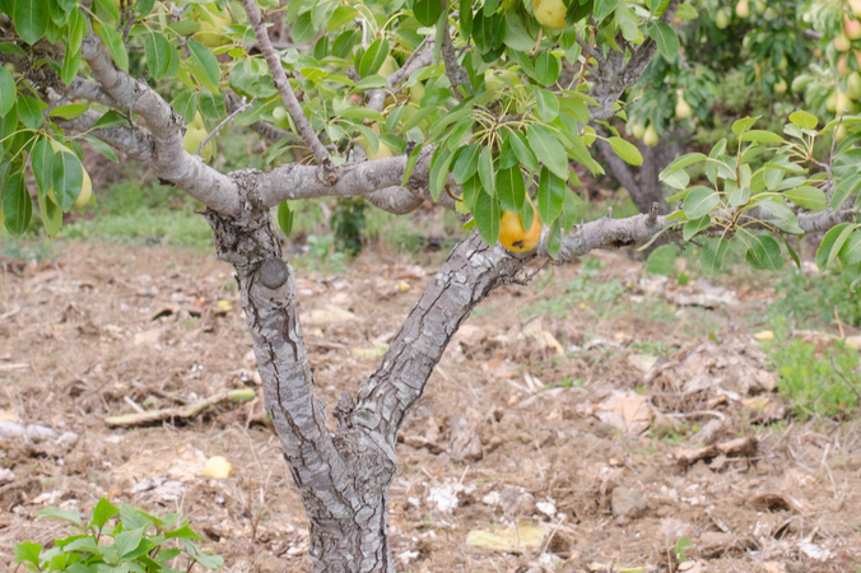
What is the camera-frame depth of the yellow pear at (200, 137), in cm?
514.5
